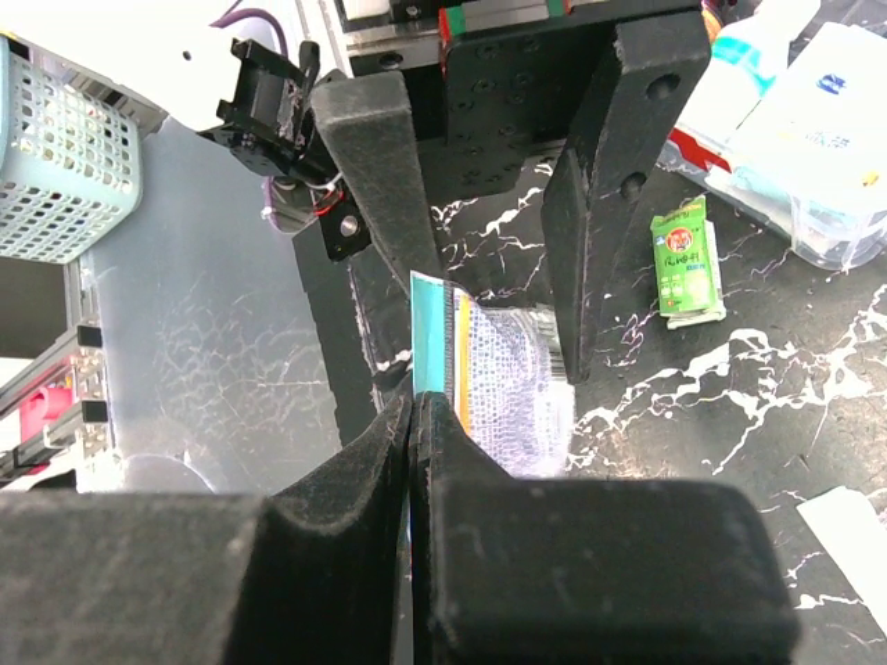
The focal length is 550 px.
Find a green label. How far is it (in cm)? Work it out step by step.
Location: (685, 277)
Edges: (676, 211), (689, 310)
Span in the image = √((689 − 676)² + (310 − 211)²) = 100 px
Actual span ≈ 6.3 cm
Distance = focal length × actual span ÷ span in the image = 550 × 6.3 ÷ 100 = 34.6 cm
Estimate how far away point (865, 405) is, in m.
0.30
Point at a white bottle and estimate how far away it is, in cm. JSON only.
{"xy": [750, 51], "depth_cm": 30.8}
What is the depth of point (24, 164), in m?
0.60
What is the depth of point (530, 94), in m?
0.15
